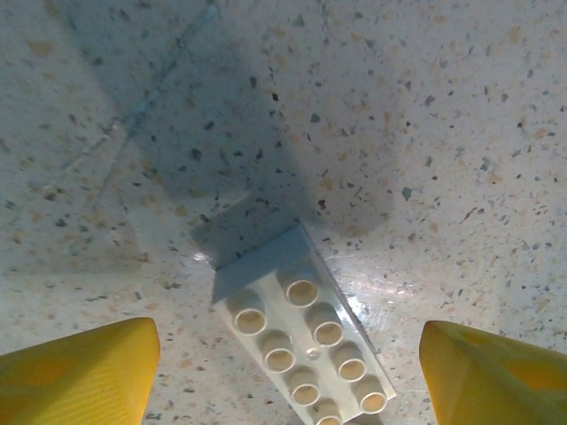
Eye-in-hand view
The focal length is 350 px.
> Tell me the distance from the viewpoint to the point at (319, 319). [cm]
It's about 9.8 centimeters away.
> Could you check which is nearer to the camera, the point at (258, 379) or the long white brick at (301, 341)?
Pretty sure it's the long white brick at (301, 341).
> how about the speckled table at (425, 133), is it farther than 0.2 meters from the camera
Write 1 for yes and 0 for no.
0
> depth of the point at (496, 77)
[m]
Around 0.102 meters.
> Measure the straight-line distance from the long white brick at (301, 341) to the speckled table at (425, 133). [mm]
It's about 73 millimeters.
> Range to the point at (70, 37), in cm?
8.6 centimeters, roughly.
